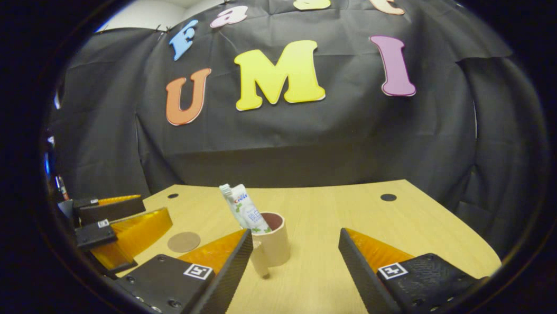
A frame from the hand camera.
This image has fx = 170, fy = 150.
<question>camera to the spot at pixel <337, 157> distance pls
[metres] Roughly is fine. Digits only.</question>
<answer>0.57</answer>
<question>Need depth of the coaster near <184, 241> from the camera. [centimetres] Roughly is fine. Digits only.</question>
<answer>32</answer>
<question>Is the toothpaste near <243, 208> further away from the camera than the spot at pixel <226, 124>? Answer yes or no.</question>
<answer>No.</answer>
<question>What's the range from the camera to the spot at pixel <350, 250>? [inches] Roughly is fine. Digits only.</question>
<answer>4</answer>
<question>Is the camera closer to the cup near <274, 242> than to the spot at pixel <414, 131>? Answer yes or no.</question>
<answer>Yes.</answer>
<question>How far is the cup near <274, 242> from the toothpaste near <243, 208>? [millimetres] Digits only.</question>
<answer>77</answer>
